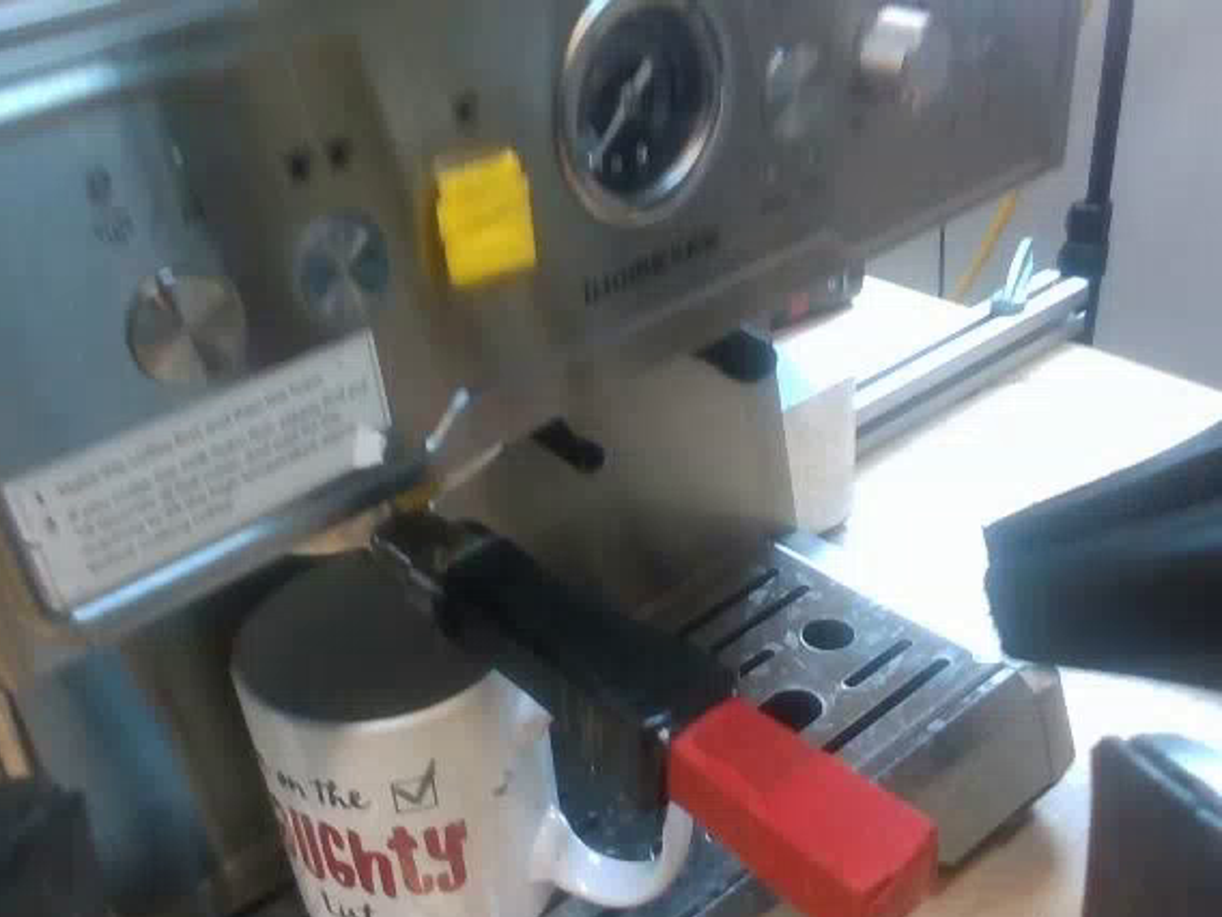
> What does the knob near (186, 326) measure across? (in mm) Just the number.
20
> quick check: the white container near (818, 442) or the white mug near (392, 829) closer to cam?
white mug
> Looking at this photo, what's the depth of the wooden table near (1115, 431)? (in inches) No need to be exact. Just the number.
26
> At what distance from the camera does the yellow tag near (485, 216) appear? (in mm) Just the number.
239
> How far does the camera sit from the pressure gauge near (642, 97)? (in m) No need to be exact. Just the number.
0.26
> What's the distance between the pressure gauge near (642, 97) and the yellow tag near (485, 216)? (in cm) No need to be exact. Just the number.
5
